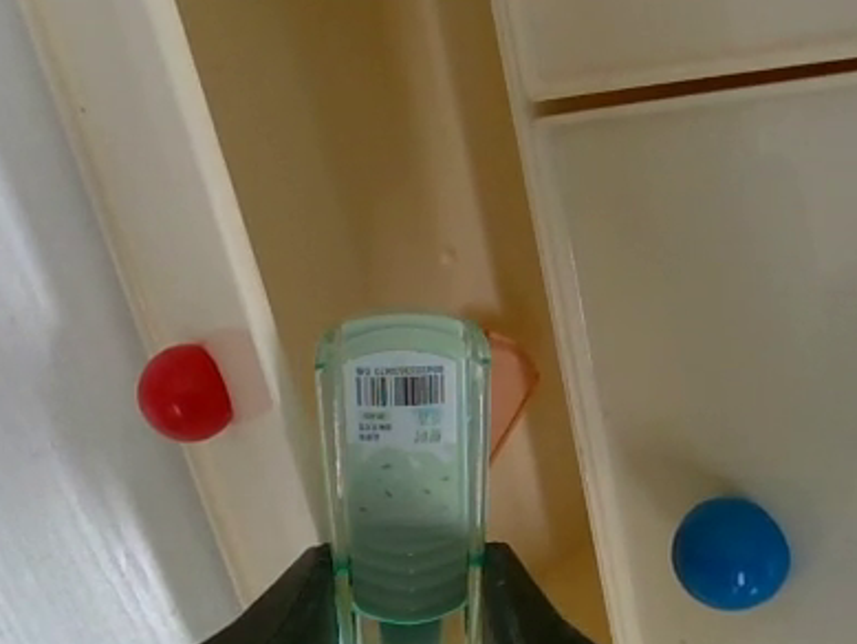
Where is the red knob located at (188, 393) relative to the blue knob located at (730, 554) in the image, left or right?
Left.
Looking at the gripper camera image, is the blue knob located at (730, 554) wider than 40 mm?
No.
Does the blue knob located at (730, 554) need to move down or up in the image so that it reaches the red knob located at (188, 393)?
Up.
